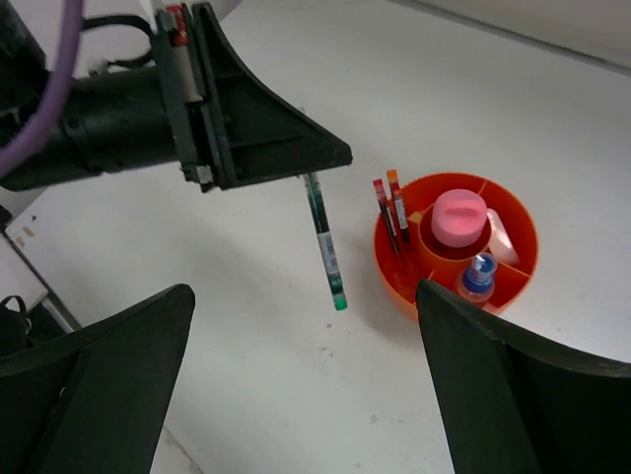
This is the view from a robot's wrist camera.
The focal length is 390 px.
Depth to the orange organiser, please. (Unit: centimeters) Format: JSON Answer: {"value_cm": 35.1}
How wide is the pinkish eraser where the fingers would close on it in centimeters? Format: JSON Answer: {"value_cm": 4.1}
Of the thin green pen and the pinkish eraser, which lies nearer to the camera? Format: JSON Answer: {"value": "thin green pen"}
